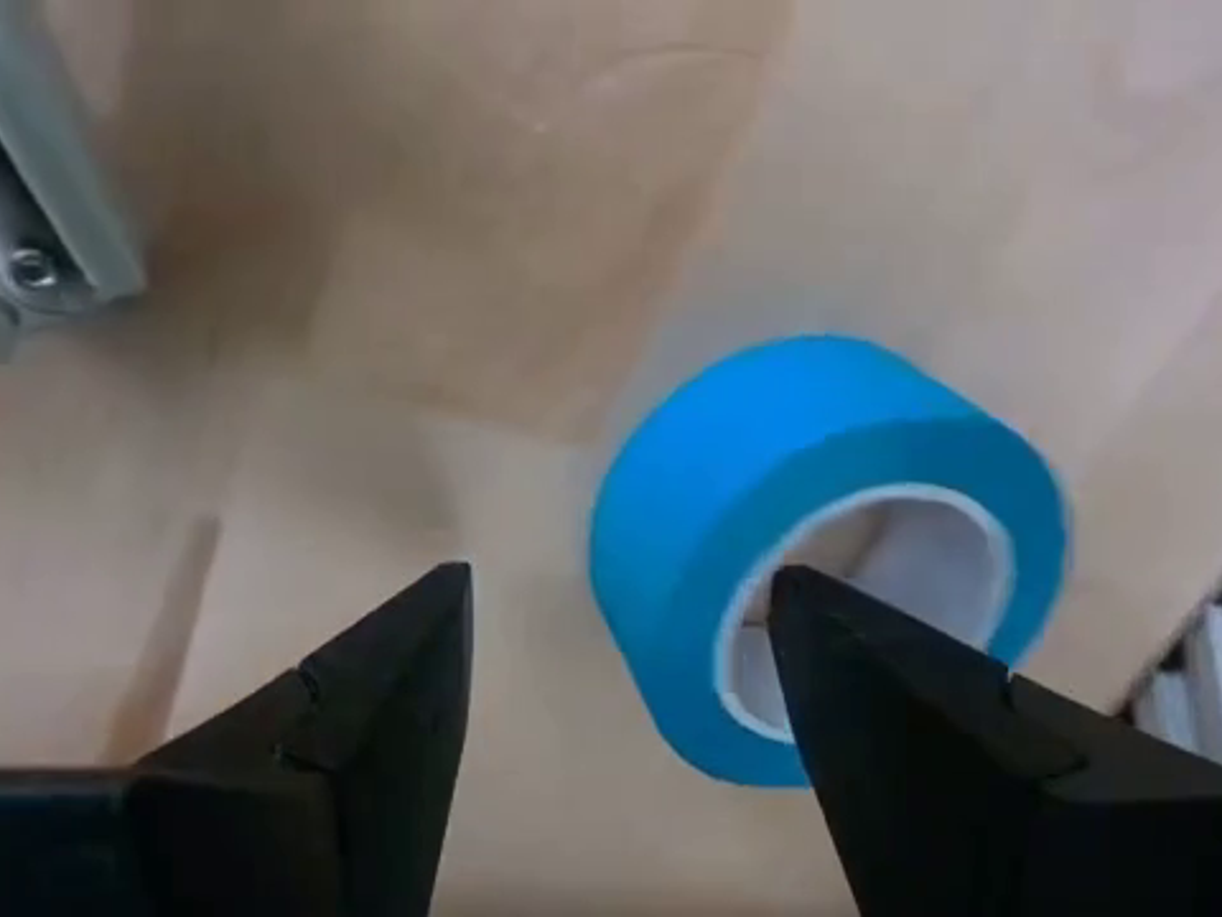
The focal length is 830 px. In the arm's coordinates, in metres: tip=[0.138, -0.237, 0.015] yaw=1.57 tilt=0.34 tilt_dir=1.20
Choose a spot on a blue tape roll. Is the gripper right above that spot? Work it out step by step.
Blue tape roll: at (808, 424)
Spot straight below the gripper: (621, 609)
Error right in the image ≈ 0.019 m
Error up in the image ≈ 0.027 m
Image right, in the arm's axes = (cos(yaw), sin(yaw)) = (cos(1.57), sin(1.57)) = (0.001, 1.000)
Image up, in the arm's axes = (-sin(yaw), cos(yaw)) = (-1.000, 0.001)
Move = error right × image right + error up × image up = 0.019 × (0.001, 1.000) + 0.027 × (-1.000, 0.001) = (-0.027, 0.019) m
Target = tip + move = (0.138, -0.237) + (-0.027, 0.019) = (0.111, -0.218) m
Length of the move = √((-0.027)² + 0.019²) = 0.033 m
Lined up (within 0.02 m)? 0.033 ≥ 0.02, so no
